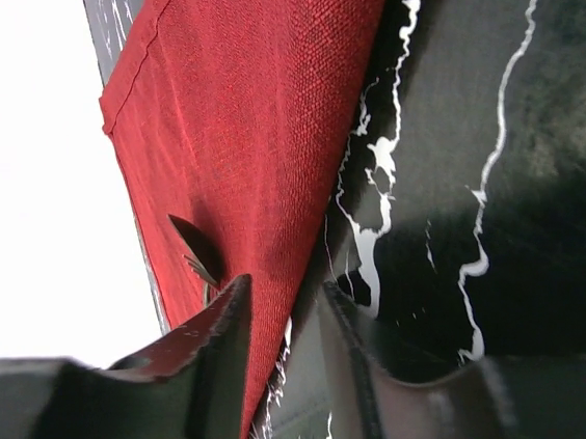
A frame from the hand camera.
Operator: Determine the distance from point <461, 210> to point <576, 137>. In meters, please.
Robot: Around 0.027 m, point to point.
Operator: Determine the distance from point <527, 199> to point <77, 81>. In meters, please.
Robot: Around 0.494 m, point to point.
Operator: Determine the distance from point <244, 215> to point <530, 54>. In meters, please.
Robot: Around 0.134 m, point to point.
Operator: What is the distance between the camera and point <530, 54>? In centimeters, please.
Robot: I'd estimate 7.1 cm.
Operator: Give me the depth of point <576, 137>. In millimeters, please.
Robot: Somewhere near 68 mm.
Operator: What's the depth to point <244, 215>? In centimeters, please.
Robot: 18.6 cm.
